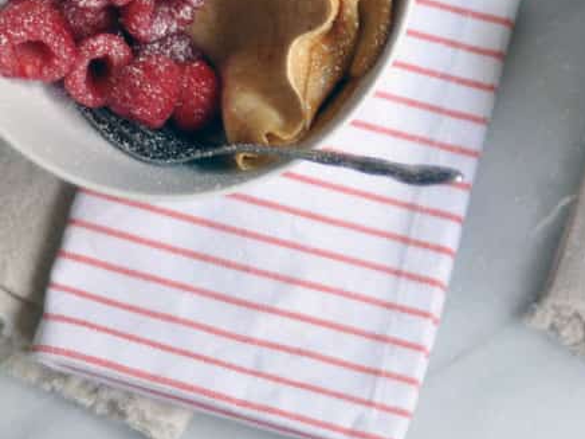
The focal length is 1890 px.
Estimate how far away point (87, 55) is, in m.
0.60
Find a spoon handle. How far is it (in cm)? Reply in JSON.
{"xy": [358, 163], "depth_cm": 59.6}
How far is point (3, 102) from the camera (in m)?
0.59
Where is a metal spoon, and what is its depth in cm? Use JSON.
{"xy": [193, 151], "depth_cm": 61.0}
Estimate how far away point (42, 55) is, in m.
0.60
